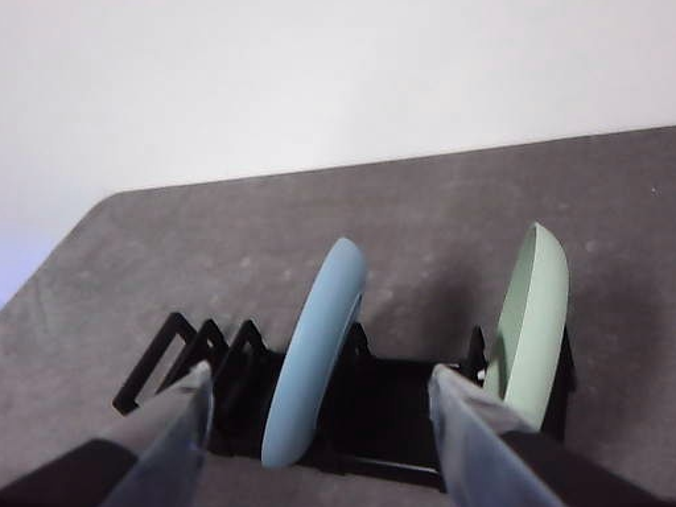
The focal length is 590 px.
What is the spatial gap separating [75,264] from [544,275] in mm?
806

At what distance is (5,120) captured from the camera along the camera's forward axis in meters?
1.051

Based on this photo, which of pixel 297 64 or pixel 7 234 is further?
pixel 7 234

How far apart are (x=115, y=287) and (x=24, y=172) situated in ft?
1.442

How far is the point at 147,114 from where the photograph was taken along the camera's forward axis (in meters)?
0.945

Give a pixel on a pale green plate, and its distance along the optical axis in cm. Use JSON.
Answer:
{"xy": [534, 317], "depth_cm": 33.4}

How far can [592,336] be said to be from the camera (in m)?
0.527

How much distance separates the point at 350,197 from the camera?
821 mm

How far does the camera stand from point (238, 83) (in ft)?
2.794

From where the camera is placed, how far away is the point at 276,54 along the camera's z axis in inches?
31.46

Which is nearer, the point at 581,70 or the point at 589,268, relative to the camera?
the point at 589,268

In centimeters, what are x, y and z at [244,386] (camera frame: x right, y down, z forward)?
(-9.4, 13.4, 59.5)

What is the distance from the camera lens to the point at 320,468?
0.521 m

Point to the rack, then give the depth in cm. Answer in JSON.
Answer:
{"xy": [379, 416], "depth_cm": 53.8}

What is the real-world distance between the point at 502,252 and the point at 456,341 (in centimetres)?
12.3

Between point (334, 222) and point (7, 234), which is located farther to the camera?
point (7, 234)

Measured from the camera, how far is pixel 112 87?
36.53 inches

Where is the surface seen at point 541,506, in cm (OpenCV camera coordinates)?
(2.8, 3.5, 8.3)

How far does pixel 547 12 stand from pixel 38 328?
77.5cm
